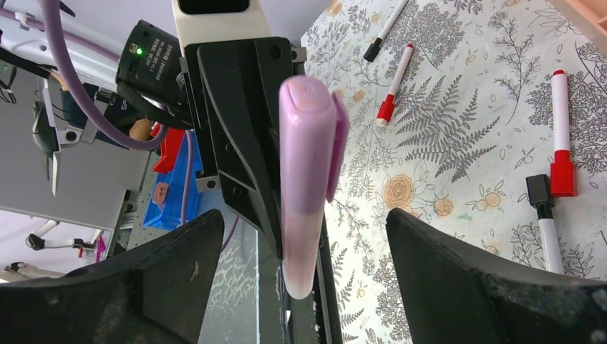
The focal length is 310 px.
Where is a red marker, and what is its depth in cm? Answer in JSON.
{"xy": [384, 116], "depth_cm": 38.1}
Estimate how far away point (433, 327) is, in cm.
9.4
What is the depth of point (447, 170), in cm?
30.4
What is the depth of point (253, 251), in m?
0.530
